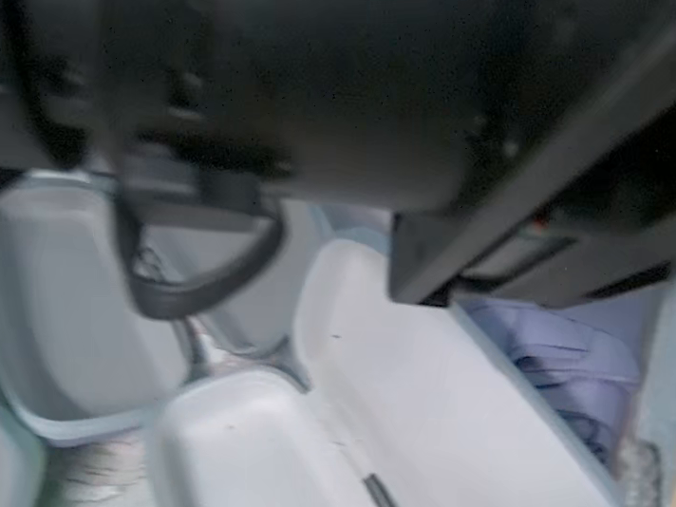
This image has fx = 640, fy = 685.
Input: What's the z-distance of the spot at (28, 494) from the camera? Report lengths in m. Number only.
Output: 0.249
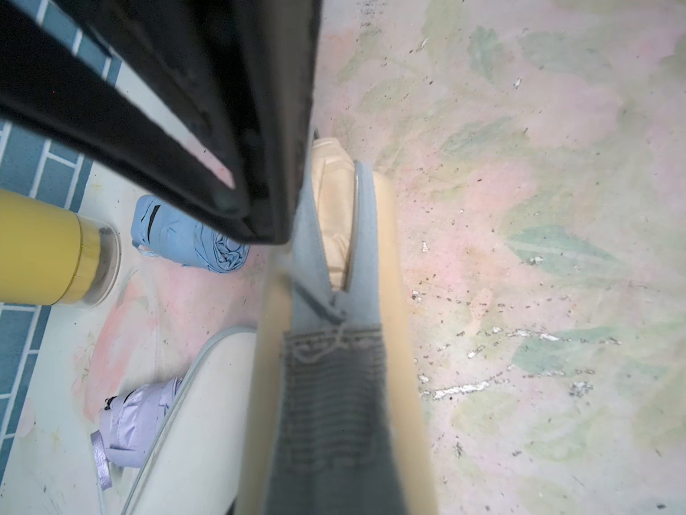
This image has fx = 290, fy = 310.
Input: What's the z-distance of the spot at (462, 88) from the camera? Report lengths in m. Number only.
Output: 0.215
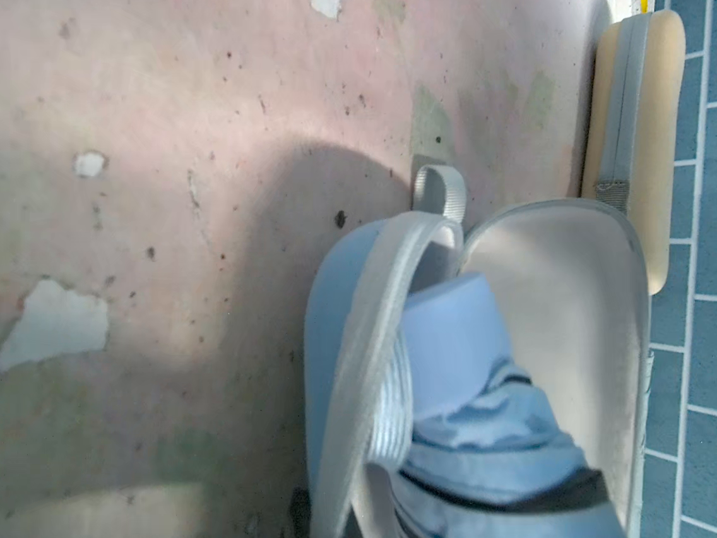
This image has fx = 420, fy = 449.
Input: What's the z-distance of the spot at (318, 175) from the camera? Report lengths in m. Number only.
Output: 0.106
